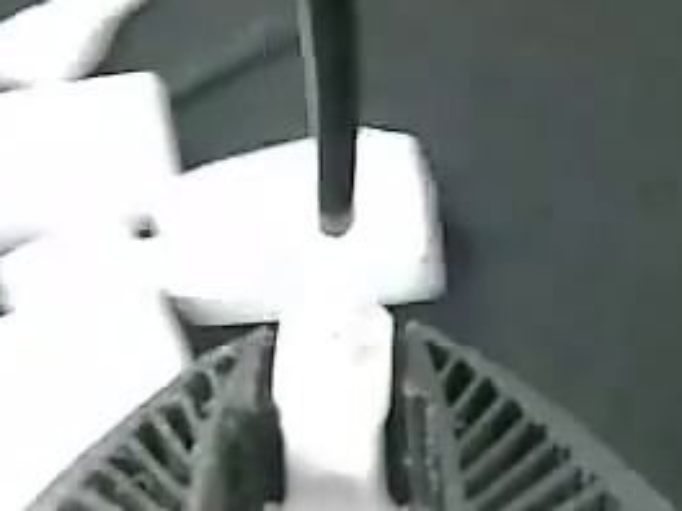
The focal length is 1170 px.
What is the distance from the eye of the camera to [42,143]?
9.34 inches

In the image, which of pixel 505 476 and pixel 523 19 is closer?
pixel 505 476

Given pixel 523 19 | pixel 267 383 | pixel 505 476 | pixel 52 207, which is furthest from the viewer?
pixel 523 19

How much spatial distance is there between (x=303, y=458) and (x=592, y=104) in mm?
145

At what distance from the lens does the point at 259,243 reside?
22.1 centimetres

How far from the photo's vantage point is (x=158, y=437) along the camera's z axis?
11.6 cm

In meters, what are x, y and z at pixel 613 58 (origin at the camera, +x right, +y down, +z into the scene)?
(0.060, -0.043, 0.252)

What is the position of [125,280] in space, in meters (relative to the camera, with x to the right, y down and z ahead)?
(-0.038, 0.004, 0.213)

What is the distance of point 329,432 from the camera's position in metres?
0.12

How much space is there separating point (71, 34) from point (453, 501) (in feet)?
0.64

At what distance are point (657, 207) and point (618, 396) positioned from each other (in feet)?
0.14

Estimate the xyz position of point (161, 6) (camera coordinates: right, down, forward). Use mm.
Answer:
(-43, -60, 281)

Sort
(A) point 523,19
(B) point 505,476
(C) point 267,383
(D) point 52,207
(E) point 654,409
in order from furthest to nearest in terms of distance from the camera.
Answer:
(A) point 523,19
(D) point 52,207
(E) point 654,409
(C) point 267,383
(B) point 505,476

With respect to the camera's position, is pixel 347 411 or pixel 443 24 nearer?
pixel 347 411

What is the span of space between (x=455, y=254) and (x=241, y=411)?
0.12m

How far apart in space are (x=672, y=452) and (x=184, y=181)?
0.10 metres

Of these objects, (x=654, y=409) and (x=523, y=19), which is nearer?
(x=654, y=409)

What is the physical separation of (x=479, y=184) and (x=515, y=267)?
0.069ft

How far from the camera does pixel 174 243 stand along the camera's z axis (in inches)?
8.84

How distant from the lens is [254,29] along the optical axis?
27.3 cm

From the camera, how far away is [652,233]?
0.23 metres

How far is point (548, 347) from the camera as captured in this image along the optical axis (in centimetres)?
22.3

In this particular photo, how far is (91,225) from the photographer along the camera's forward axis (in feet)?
0.76
